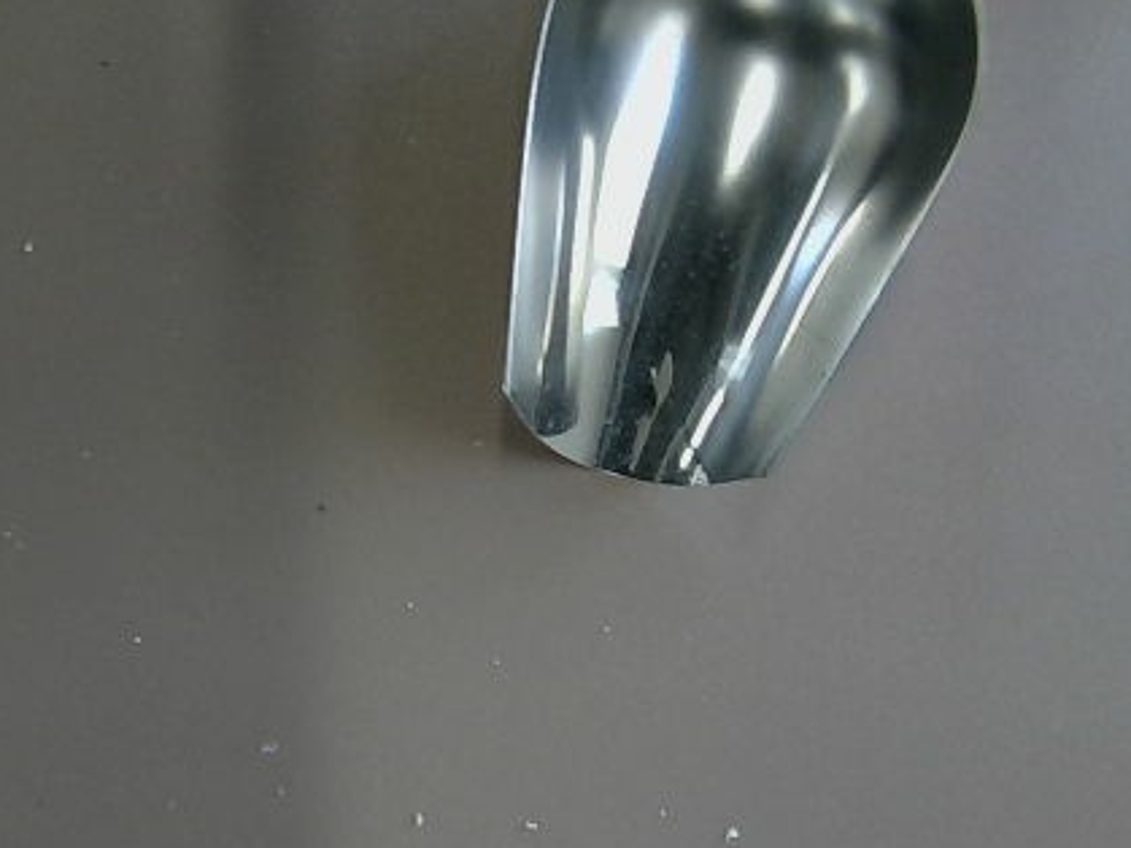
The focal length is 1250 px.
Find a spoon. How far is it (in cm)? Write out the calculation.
Position in the image: (762, 47)
Opposite edges: (529, 112), (941, 180)
Apparent size = √((941 − 529)² + (180 − 112)²) = 418 px
Physical size ≈ 9.7 cm
Depth = focal length × physical size / apparent size = 1250 × 9.7 / 418 = 29.0 cm
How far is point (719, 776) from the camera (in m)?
0.322
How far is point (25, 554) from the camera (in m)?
0.313
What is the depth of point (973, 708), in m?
0.323
